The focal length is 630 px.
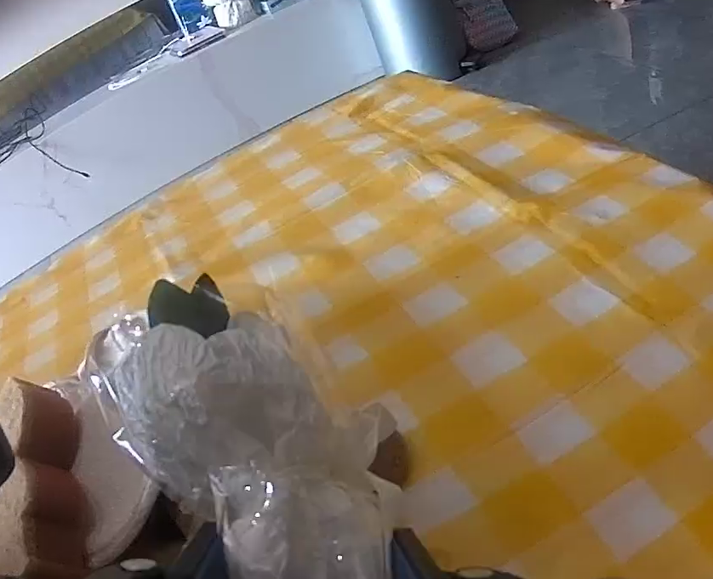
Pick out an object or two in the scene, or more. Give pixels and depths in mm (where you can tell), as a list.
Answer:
- crinkled clear plastic bag (251, 430)
- yellow-white checked cloth (617, 345): 292 mm

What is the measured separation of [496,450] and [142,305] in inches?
11.43

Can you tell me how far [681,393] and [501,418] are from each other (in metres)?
0.086

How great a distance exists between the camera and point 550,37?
177.0cm

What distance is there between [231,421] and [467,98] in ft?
1.597

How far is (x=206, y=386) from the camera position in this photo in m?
0.130

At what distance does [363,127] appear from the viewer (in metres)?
0.569

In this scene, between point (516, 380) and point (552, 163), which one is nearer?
point (516, 380)

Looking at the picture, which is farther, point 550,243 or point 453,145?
point 453,145

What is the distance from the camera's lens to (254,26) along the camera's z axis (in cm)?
164.1

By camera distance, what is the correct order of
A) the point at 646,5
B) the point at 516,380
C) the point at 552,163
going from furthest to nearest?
the point at 646,5, the point at 552,163, the point at 516,380

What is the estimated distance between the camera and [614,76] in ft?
4.835

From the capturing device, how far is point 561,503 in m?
0.239

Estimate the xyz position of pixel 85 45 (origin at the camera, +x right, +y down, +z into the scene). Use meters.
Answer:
(-0.786, -0.762, 1.695)

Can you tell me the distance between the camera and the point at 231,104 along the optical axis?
1706 mm

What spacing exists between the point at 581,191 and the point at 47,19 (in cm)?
173.3

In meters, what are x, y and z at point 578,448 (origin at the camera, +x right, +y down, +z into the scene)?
(0.097, 0.066, 0.257)

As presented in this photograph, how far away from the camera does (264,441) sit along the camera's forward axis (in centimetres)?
12.9
